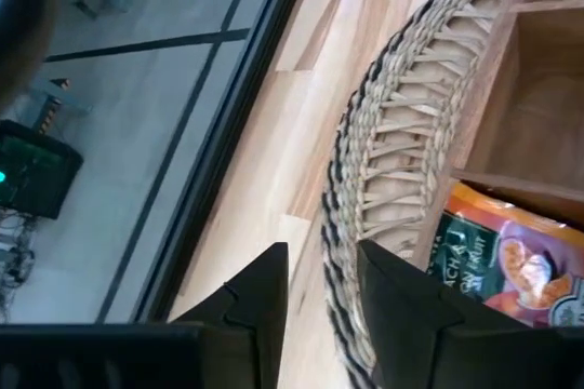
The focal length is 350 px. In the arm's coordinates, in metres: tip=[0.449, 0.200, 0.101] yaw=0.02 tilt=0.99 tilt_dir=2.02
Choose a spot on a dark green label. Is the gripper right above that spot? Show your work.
Dark green label: at (462, 266)
Spot straight below the gripper: (411, 311)
Gap right in the image ≈ 0.033 m
Gap up in the image ≈ 0.004 m
Image right, in the arm's axes = (cos(yaw), sin(yaw)) = (cos(0.02), sin(0.02)) = (1.000, 0.020)
Image up, in the arm's axes = (-sin(yaw), cos(yaw)) = (-0.020, 1.000)
Move = gap right × image right + gap up × image up = 0.033 × (1.000, 0.020) + 0.004 × (-0.020, 1.000) = (0.033, 0.005) m
Goal = tip + move = (0.449, 0.200) + (0.033, 0.005) = (0.482, 0.205) m
Length of the move = √(0.033² + 0.005²) = 0.033 m
Lined up (within 0.02 m)? 0.033 ≥ 0.02, so no
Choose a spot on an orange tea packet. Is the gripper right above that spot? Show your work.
Orange tea packet: at (546, 273)
Spot straight below the gripper: (411, 311)
Gap right in the image ≈ 0.059 m
Gap up in the image ≈ 0.000 m
Image right, in the arm's axes = (cos(yaw), sin(yaw)) = (cos(0.02), sin(0.02)) = (1.000, 0.020)
Image up, in the arm's axes = (-sin(yaw), cos(yaw)) = (-0.020, 1.000)
Move = gap right × image right + gap up × image up = 0.059 × (1.000, 0.020) + 0.000 × (-0.020, 1.000) = (0.059, 0.001) m
Goal = tip + move = (0.449, 0.200) + (0.059, 0.001) = (0.508, 0.201) m
Length of the move = √(0.059² + 0.001²) = 0.059 m
Lined up (within 0.02 m)? 0.059 ≥ 0.02, so no
